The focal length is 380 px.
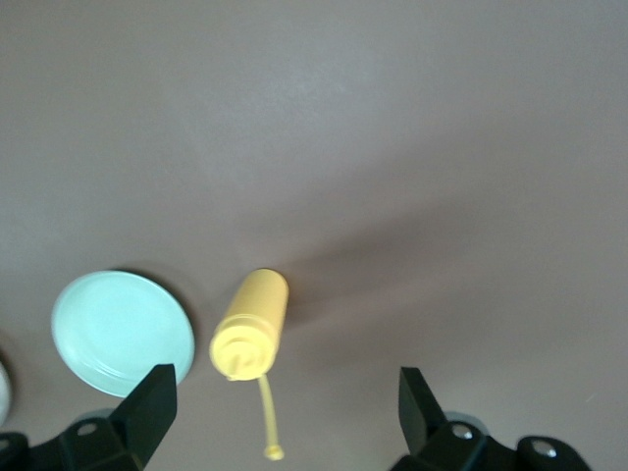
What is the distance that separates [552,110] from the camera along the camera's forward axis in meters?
0.453

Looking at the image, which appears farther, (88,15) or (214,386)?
(214,386)

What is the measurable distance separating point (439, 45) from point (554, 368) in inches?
18.65

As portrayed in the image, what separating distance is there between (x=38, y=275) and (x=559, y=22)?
748 millimetres

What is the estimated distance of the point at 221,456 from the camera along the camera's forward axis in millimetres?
614

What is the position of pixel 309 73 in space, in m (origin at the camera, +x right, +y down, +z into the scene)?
(-0.008, -0.197, 0.454)

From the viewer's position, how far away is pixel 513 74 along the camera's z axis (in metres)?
0.444

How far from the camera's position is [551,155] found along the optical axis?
467 millimetres

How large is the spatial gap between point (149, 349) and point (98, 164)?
0.273m

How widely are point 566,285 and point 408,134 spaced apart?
0.300 meters

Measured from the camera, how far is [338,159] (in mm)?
479

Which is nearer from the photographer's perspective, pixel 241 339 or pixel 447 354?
pixel 241 339

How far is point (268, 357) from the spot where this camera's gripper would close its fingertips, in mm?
222

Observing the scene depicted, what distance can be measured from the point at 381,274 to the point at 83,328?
1.436 ft

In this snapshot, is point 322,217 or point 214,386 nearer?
point 322,217

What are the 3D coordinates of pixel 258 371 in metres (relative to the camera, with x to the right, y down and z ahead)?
(-0.057, 0.132, 0.372)

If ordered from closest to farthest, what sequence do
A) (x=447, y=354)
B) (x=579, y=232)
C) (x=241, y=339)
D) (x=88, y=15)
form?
(x=241, y=339) < (x=88, y=15) < (x=579, y=232) < (x=447, y=354)

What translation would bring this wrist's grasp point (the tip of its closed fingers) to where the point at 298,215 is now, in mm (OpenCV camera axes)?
(-12, -88, 337)

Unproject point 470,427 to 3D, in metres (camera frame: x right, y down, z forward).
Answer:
(0.043, 0.053, 0.105)

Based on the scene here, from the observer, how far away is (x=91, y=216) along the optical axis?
0.514 metres

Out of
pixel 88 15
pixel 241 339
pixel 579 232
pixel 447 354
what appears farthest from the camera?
pixel 447 354

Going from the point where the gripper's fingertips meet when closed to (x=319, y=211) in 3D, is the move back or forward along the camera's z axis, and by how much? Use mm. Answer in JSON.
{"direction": "forward", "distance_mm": 335}

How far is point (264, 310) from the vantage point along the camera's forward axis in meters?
0.408

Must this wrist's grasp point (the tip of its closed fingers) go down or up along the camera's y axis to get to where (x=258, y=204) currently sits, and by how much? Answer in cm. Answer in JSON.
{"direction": "up", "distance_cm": 10.3}

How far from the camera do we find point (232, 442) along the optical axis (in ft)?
1.987

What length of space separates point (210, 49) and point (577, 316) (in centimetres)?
59.8

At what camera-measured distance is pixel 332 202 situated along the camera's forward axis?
0.494m
